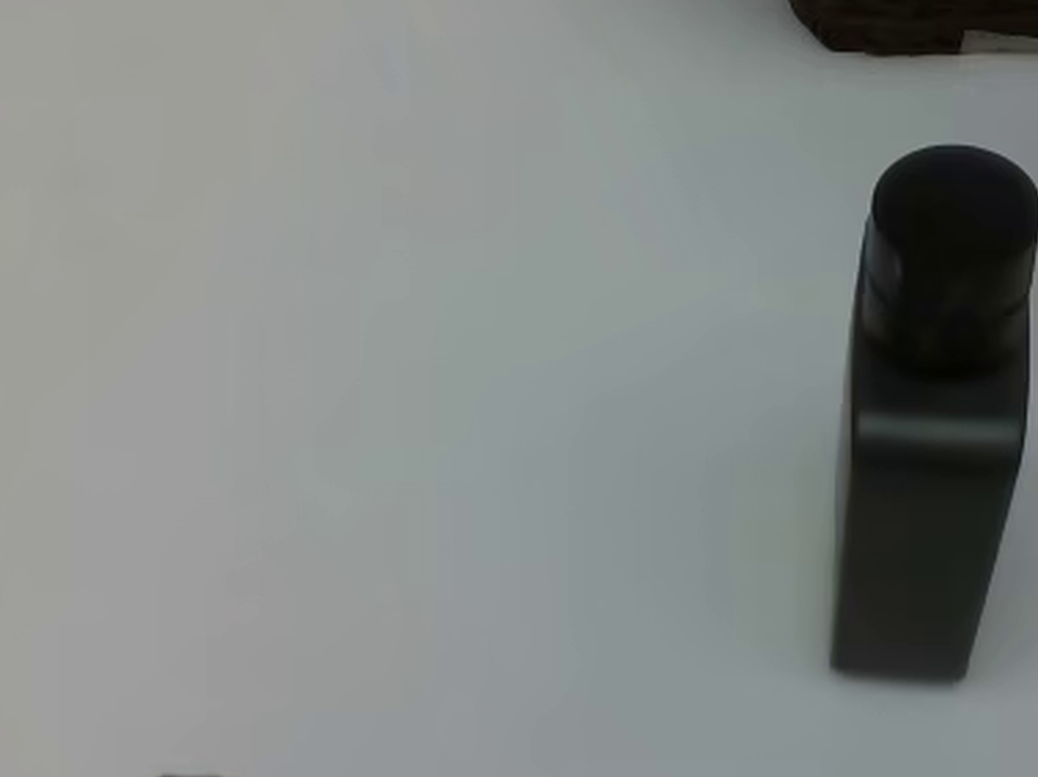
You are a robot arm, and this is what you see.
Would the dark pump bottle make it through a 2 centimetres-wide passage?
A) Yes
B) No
B
